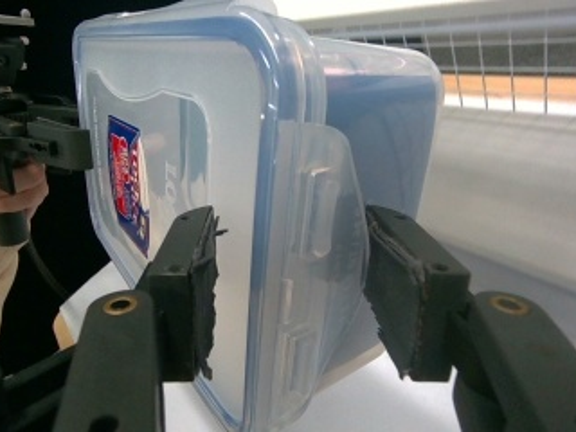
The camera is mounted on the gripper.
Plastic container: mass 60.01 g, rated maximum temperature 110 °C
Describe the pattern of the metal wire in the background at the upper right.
A grid of thin wires
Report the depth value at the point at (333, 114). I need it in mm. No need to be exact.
89
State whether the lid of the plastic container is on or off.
On
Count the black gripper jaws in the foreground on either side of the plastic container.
There are two black gripper jaws.
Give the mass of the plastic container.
60.01 g
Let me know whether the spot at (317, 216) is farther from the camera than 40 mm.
Yes
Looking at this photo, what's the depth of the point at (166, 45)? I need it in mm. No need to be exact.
123
